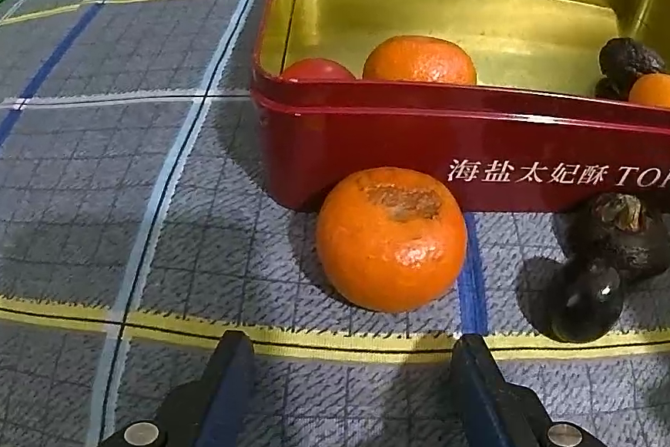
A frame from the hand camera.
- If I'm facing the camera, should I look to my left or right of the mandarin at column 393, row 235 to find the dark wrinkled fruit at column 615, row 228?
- left
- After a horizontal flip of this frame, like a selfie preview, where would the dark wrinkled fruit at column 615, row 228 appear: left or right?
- left
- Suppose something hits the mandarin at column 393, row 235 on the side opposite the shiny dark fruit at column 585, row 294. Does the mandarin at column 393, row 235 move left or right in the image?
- right
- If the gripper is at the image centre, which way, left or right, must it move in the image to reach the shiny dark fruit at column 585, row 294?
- right
